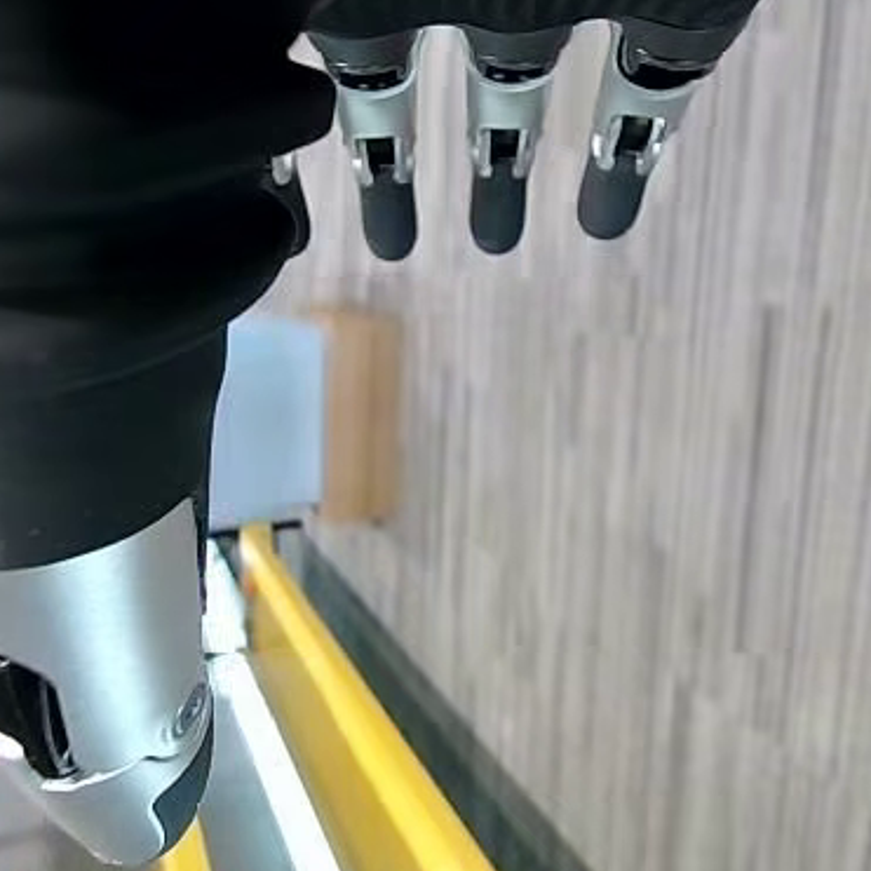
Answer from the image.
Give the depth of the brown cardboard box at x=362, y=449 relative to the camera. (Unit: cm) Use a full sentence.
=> In this image, the depth of the brown cardboard box at x=362, y=449 is roughly 139.2 centimetres.
